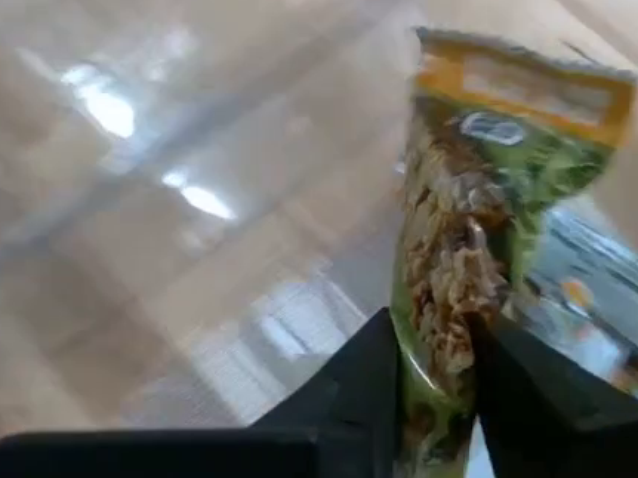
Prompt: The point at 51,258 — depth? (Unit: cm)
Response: It's 21.6 centimetres away.

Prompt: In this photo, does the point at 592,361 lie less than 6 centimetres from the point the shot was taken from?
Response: no

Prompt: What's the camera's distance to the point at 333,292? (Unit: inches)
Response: Roughly 7.6 inches.

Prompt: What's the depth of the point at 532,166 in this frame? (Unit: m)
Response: Close to 0.087 metres.

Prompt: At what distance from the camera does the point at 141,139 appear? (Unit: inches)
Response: I'd say 8.7 inches.

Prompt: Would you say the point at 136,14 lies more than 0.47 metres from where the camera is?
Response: no

